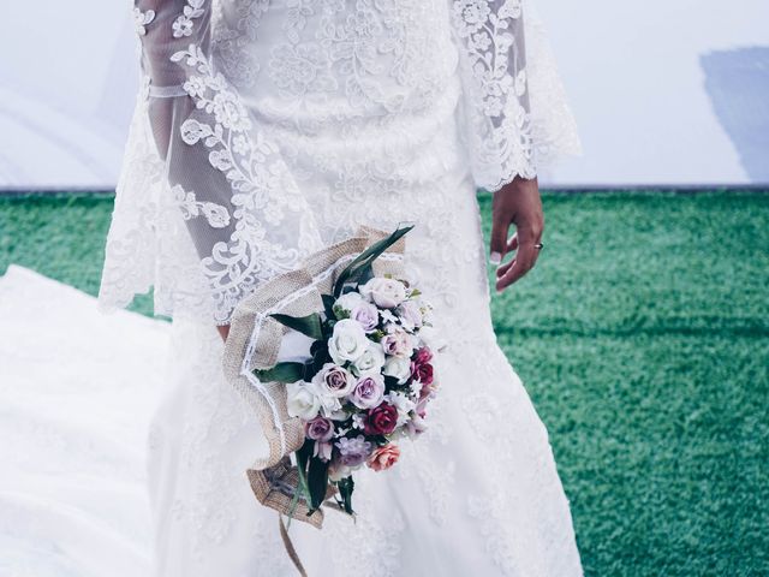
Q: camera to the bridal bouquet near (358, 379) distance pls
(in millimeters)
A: 1612 mm.
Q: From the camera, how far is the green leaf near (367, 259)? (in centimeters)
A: 167.7 cm.
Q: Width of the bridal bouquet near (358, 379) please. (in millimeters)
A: 213 mm.
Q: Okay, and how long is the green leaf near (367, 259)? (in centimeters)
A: 12.0 cm.
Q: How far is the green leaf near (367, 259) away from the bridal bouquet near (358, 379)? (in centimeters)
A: 15.6 cm.
